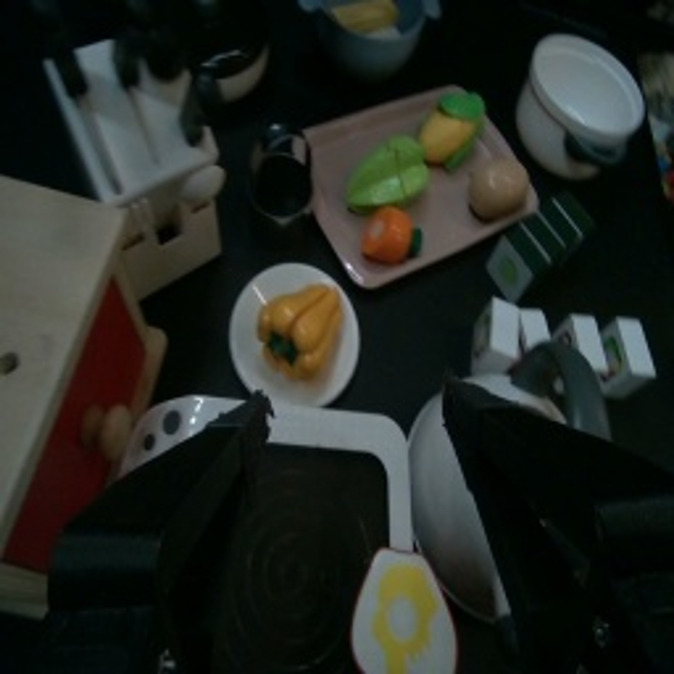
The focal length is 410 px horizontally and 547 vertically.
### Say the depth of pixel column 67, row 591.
~6.9 centimetres.

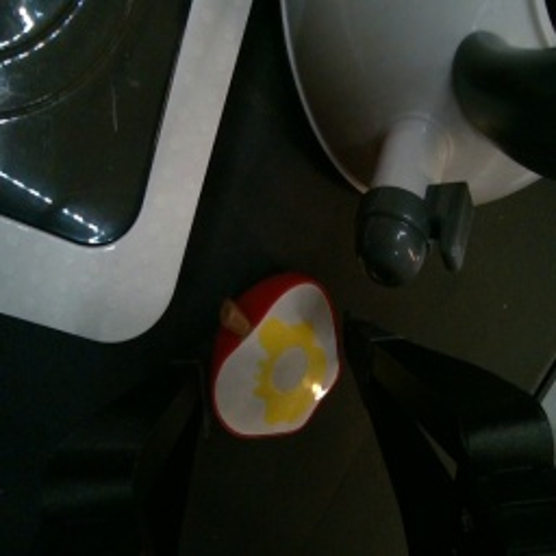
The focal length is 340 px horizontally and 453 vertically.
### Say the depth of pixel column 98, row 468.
~7.0 centimetres.

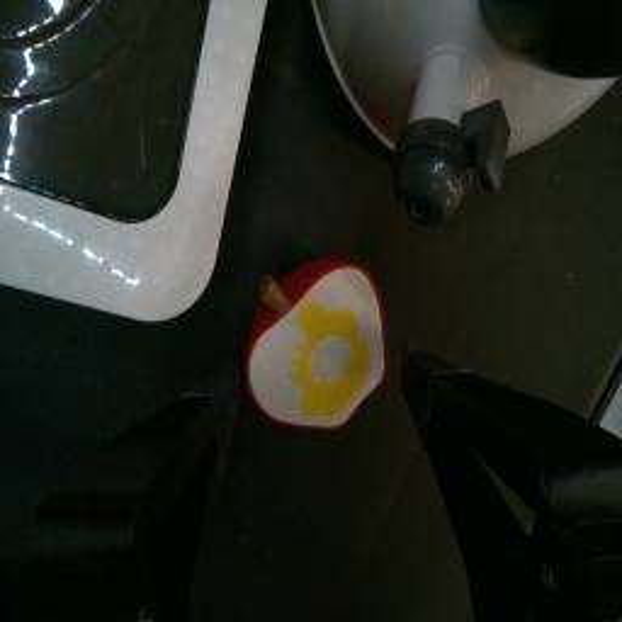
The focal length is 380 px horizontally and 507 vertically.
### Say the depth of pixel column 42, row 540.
~6.9 centimetres.

